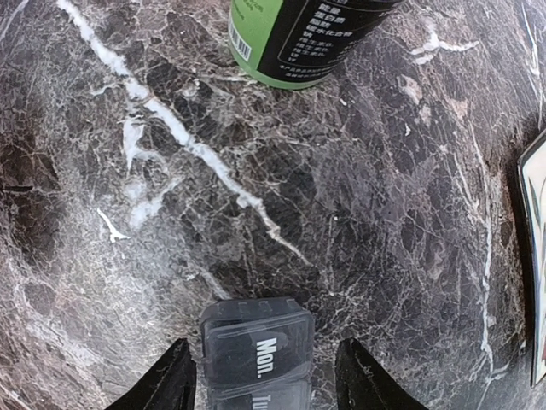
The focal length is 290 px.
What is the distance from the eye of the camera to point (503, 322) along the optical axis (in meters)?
0.146

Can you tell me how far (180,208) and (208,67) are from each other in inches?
2.28

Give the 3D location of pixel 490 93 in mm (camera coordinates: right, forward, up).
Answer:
(142, 136, 70)

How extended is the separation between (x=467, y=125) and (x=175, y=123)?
0.496 feet

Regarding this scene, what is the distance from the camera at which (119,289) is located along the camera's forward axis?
0.106 metres

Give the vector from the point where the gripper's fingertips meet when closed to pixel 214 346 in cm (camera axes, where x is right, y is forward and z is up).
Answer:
(-1.6, -0.9, 0.7)

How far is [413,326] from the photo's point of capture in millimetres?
130

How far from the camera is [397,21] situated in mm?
123

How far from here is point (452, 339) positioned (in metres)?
0.137

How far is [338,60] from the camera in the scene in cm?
8.8

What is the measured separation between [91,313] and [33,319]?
0.034 meters

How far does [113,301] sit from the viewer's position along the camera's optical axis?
4.14 inches

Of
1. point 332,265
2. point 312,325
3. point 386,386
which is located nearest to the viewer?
point 386,386

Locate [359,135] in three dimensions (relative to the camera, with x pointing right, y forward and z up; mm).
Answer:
(41, 121, 31)

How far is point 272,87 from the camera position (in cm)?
11.4

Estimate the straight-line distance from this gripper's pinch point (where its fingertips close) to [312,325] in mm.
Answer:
20

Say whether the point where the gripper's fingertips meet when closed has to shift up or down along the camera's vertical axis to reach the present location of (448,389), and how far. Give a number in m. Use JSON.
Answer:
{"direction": "down", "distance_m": 0.068}

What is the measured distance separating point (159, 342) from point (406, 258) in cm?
11.8

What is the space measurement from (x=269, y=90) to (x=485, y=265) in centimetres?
15.7

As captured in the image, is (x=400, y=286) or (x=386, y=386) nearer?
(x=386, y=386)

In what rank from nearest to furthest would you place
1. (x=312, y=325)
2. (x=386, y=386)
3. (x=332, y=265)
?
(x=386, y=386) < (x=312, y=325) < (x=332, y=265)

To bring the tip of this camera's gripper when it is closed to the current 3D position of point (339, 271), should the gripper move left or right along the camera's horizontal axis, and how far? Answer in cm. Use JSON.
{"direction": "right", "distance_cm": 3.2}

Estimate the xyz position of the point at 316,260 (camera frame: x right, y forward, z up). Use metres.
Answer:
(0.022, 0.119, -0.023)

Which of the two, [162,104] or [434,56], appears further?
[434,56]

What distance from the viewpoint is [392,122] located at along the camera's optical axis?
12.3 cm

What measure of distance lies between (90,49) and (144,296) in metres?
0.109

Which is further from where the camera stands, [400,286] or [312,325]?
[400,286]
